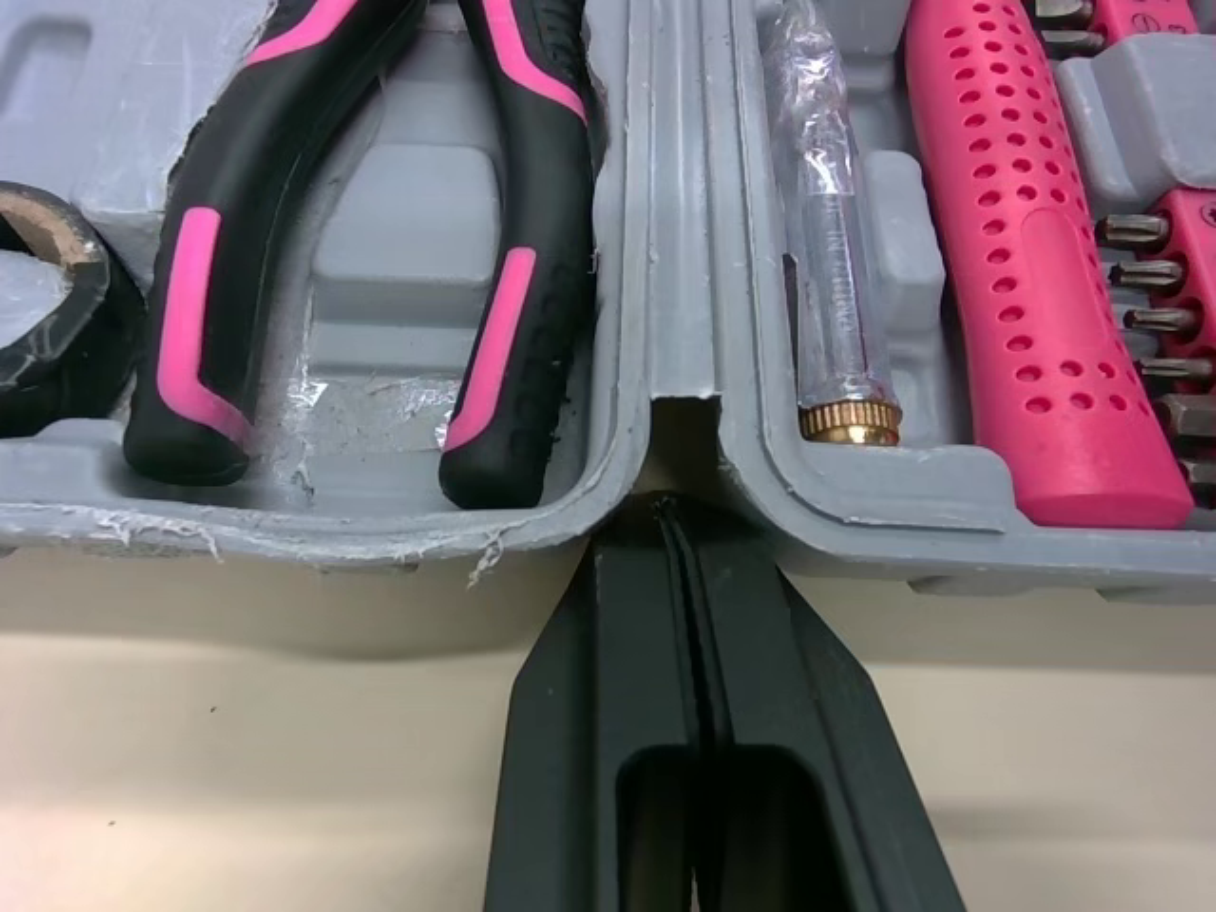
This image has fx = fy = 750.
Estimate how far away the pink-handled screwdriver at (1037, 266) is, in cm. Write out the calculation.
True size ≈ 2.0 cm
Edges: (954, 294), (1096, 247)
Apparent size = √((1096 - 954)² + (294 - 247)²) = 150 px
Distance = focal length · true size / apparent size = 750 · 2.0 / 150 = 10.0 cm
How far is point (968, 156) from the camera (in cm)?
10.7
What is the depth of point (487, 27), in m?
0.109
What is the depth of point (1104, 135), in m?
0.114
